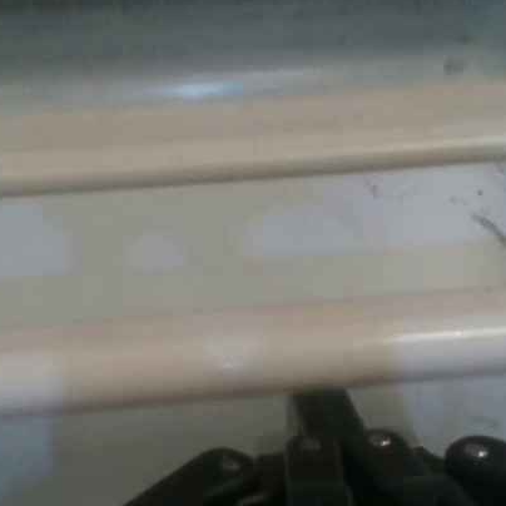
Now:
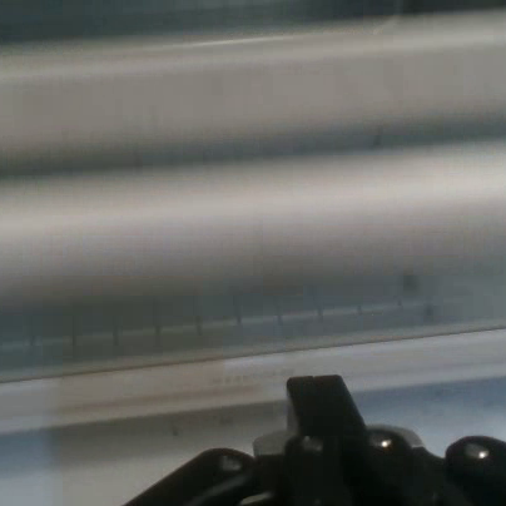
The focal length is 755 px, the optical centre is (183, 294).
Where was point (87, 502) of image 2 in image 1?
[12, 75]
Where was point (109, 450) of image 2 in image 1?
[40, 26]
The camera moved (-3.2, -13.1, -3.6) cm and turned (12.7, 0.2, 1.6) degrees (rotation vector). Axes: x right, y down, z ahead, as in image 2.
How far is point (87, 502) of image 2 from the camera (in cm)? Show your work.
In image 1: (12, 75)
Lens distortion: small
Corrected for the turn = (12, 75) rotated by (-12.7, -0.2, -1.6) degrees = (12, 253)
Shift in y = 253 - 502 = -249 px
Pixels from centre = 253 - 294 = -41 px
Depth = (focal length * move down - pixels from centre * move ahead) / shift = (755 * (-13.1) - (-41) * (-3.6)) / (-249) = (-9890.5 - 147.6) / (-249) = -10038.1 / (-249) = 40.3 cm
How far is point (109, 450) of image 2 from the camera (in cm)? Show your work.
In image 1: (40, 26)
Lens distortion: small
Corrected for the turn = (40, 26) rotated by (-12.7, -0.2, -1.6) degrees = (40, 207)
Shift in y = 207 - 450 = -243 px
Pixels from centre = 207 - 294 = -87 px
Depth = (focal length * move down - pixels from centre * move ahead) / shift = (755 * (-13.1) - (-87) * (-3.6)) / (-243) = (-9890.5 - 313.2) / (-243) = -10203.7 / (-243) = 42.0 cm
